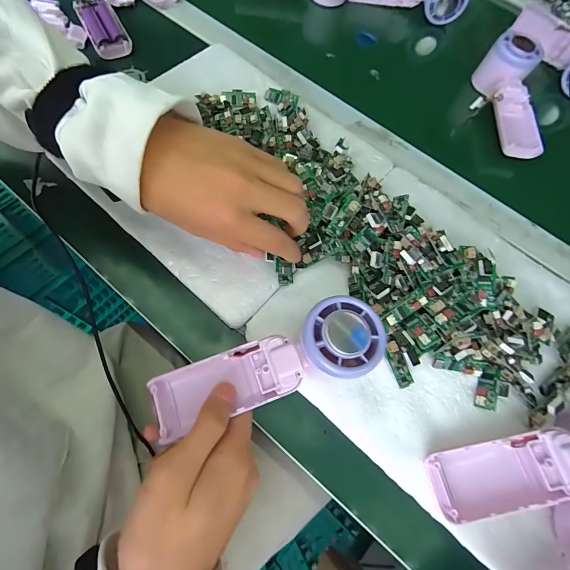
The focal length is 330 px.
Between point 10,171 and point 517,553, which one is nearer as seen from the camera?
point 517,553

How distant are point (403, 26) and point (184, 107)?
1.597 feet

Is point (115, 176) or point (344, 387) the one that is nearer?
point (115, 176)

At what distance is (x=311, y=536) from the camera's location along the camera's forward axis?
697mm

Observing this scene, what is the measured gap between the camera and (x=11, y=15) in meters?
0.178

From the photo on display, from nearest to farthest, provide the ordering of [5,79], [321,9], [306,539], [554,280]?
[5,79]
[554,280]
[321,9]
[306,539]

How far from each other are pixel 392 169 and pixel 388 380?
218 mm

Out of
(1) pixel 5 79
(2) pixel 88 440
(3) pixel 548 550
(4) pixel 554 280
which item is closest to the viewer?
(1) pixel 5 79

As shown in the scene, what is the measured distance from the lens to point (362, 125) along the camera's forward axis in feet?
1.270

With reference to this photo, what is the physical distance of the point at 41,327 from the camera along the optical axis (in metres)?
0.279

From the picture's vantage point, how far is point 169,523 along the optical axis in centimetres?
18.4

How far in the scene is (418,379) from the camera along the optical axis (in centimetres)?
27.7

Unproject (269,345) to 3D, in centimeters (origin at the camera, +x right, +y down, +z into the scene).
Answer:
(-1.2, 4.3, 24.0)

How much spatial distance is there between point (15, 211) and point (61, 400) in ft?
1.922

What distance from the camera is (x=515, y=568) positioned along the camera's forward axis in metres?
0.239

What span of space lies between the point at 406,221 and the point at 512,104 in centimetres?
25.7

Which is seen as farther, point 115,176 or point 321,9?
point 321,9

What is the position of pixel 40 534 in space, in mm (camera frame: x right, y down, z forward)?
(-172, 174, 227)

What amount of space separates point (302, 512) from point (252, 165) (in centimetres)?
34.8

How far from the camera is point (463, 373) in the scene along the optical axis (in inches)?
11.10

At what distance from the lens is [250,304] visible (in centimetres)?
28.1

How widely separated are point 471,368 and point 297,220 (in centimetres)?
18.6

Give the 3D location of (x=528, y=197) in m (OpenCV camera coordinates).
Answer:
(0.402, -0.147, 0.562)
